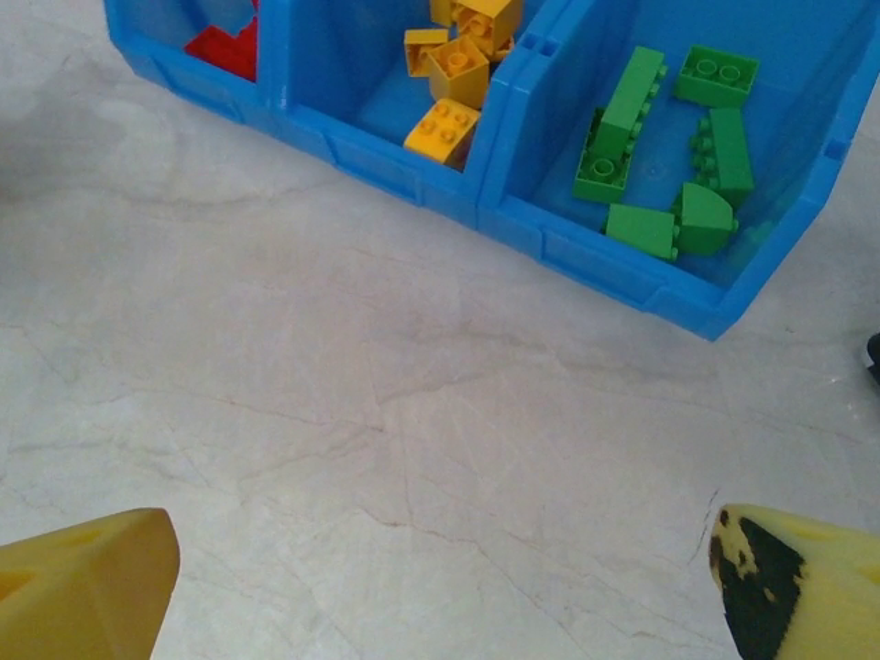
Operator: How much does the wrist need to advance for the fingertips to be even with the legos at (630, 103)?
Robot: about 11.3 inches
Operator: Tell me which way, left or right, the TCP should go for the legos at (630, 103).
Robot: right
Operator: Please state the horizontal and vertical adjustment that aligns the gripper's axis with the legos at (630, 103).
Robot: right 4.6 inches and up 2.1 inches
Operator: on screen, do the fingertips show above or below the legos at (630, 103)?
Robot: below
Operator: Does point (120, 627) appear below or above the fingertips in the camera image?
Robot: below
